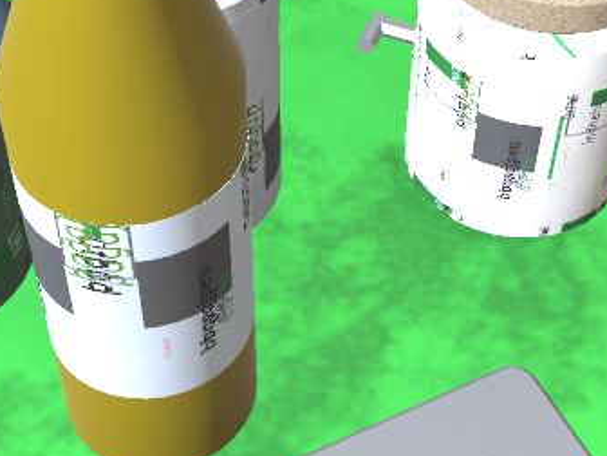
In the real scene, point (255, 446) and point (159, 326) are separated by 77 mm, point to point.
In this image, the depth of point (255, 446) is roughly 410 mm.
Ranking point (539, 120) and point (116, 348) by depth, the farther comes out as point (539, 120).
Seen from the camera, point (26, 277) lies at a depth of 453 mm.
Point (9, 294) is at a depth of 439 mm.
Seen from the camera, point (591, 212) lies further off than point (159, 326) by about 110 mm.
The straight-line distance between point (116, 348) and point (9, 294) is 95 mm.
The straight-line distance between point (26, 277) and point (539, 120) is 182 mm.
